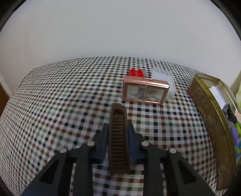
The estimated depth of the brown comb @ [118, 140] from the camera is 101 millimeters.
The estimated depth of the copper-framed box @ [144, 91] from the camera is 144 millimeters.
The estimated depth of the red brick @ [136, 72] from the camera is 190 millimeters.
